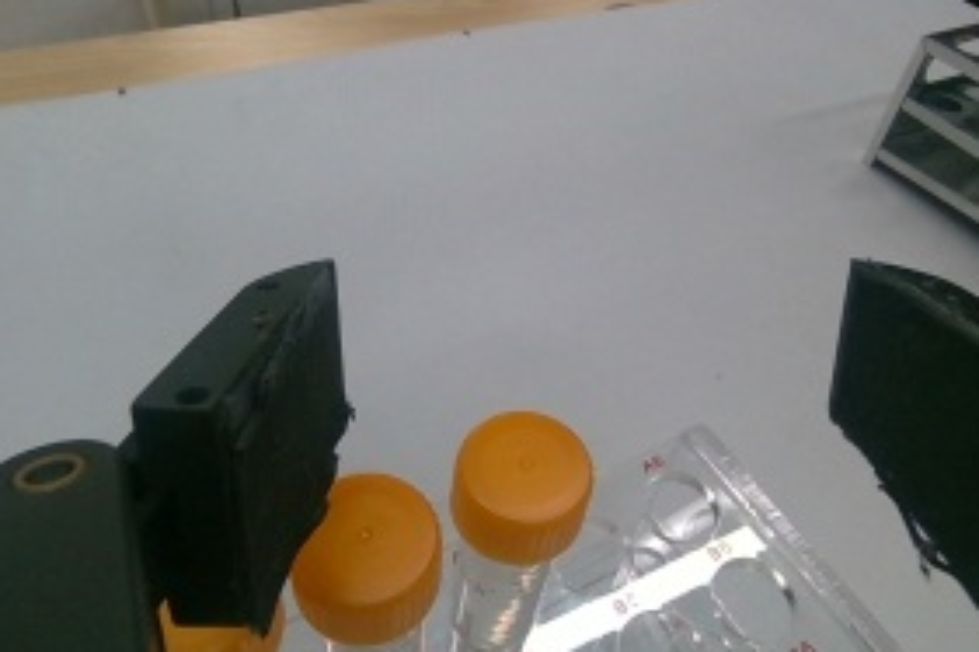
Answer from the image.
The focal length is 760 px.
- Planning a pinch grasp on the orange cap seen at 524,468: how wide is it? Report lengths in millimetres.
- roughly 20 mm
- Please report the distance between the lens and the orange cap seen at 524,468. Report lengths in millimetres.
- roughly 112 mm
